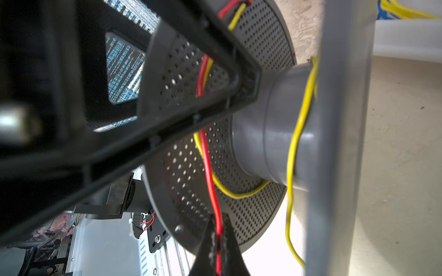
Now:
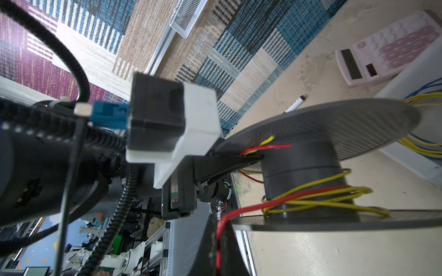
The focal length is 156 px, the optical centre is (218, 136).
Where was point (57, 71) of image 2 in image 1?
out of view
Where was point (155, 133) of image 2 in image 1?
moved
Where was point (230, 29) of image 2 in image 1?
out of view
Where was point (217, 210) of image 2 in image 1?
[142, 229]
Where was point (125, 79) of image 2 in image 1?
out of view
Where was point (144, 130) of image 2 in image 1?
moved
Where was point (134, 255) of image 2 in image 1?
out of view
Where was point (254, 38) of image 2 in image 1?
out of view
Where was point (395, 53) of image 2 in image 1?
out of view
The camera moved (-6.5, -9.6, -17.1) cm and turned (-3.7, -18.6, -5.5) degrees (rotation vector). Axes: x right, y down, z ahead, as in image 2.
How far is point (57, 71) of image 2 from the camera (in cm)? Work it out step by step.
Same point in image 1: out of view, so can't triangulate
Depth ≈ 53.3 cm
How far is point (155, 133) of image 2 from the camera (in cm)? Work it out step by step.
Same point in image 1: it moved, so can't triangulate
Depth ≈ 7.4 cm
